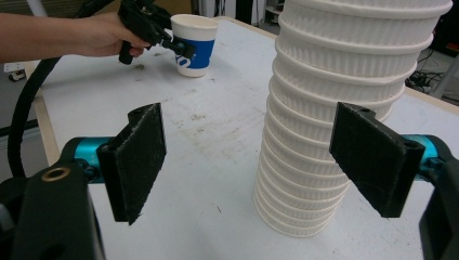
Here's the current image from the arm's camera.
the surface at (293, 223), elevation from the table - 2.3 cm
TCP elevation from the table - 13.6 cm
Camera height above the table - 21.4 cm
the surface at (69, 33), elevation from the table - 9.4 cm
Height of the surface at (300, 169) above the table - 9.0 cm
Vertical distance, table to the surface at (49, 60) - 5.6 cm
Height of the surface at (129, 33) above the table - 8.6 cm
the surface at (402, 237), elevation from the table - 0.0 cm
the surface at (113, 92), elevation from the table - 0.0 cm
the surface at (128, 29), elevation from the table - 9.1 cm
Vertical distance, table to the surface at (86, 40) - 8.1 cm
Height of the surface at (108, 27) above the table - 9.5 cm
